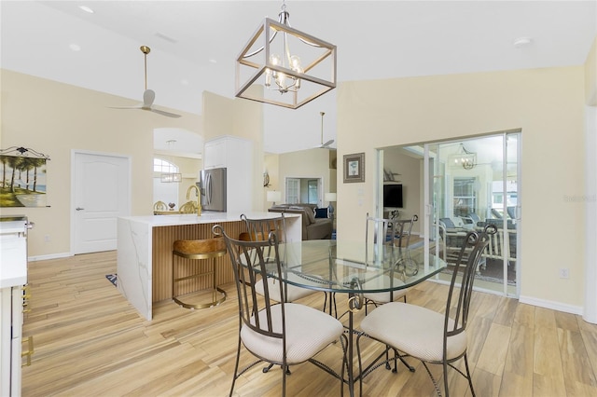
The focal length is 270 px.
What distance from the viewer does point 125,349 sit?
77.2 inches

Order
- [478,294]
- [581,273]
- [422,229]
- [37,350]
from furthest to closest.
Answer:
[422,229], [478,294], [581,273], [37,350]

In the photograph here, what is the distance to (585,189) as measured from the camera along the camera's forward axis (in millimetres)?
2547

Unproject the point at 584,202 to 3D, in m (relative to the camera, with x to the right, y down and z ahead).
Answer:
(2.72, 0.04, 2.57)

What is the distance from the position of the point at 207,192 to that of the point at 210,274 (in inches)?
76.7

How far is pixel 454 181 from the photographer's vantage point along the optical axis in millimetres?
3600

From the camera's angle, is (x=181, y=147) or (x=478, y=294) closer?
(x=478, y=294)

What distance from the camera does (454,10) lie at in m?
2.14

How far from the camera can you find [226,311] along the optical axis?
260 centimetres

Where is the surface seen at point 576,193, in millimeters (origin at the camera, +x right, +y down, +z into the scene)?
(2724, -50, 2643)

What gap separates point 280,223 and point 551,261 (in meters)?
2.99

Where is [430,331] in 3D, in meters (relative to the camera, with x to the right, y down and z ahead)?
(0.67, 0.67, 1.36)

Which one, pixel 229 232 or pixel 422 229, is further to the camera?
pixel 422 229

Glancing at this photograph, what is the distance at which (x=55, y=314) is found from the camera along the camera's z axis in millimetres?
2504

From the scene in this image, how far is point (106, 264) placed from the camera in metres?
4.35

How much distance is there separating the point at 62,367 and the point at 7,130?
4.52 meters

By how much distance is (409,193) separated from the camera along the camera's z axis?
27.3ft

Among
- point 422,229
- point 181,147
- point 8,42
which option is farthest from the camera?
point 181,147

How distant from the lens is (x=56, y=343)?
203 centimetres

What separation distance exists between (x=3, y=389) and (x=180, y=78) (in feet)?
17.1

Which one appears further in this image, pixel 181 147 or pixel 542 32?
pixel 181 147

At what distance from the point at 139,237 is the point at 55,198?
358 cm

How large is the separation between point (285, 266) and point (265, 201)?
8.60 metres
